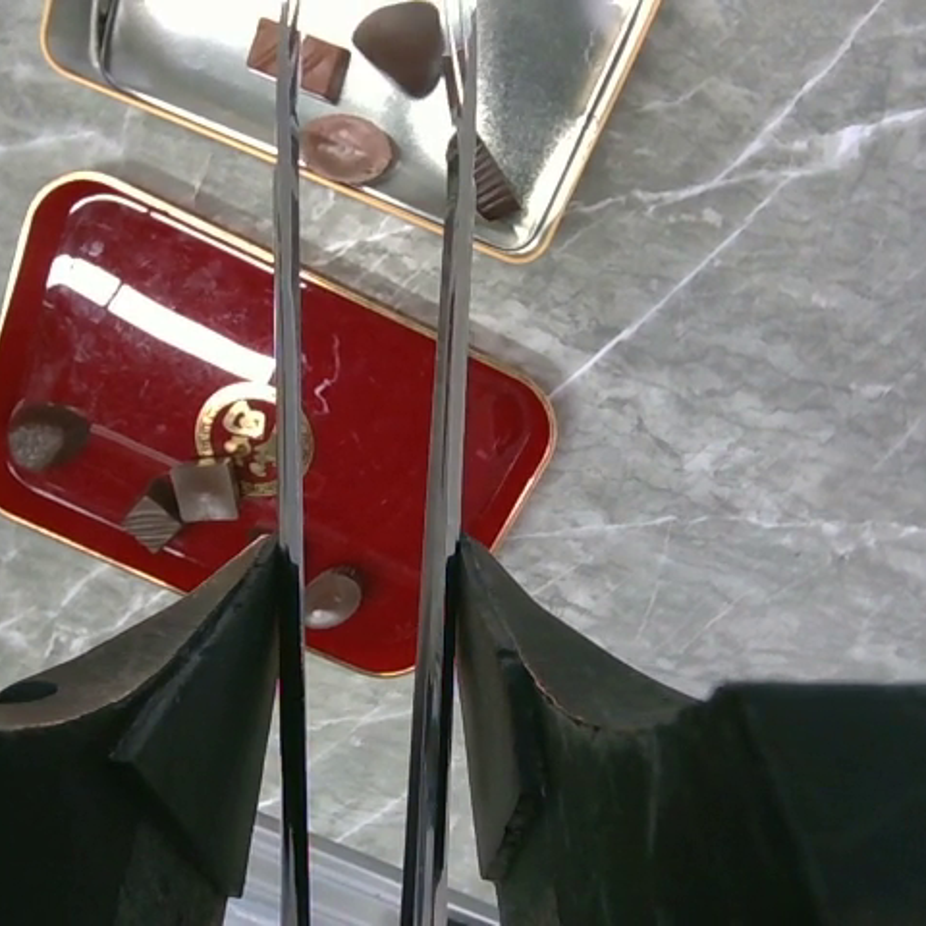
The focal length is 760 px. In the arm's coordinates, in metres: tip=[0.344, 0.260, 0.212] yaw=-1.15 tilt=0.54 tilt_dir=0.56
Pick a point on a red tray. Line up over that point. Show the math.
Red tray: pixel (400, 406)
Going straight down, the gripper lands at: (423, 352)
Offset right in the picture ≈ -0.010 m
Offset up in the picture ≈ -0.025 m
Picture right, in the arm's axes = (cos(yaw), sin(yaw)) = (cos(-1.15), sin(-1.15)) = (0.408, -0.913)
Picture up, in the arm's axes = (-sin(yaw), cos(yaw)) = (0.913, 0.408)
Move = offset right × picture right + offset up × picture up = -0.010 × (0.408, -0.913) + (-0.025) × (0.913, 0.408) = (-0.027, -0.001) m
New position = tip + move = (0.344, 0.260) + (-0.027, -0.001) = (0.317, 0.259) m
Distance to move = √((-0.027)² + (-0.001)²) = 0.027 m
Already lined up (within 0.02 m)? 0.027 ≥ 0.02, so no
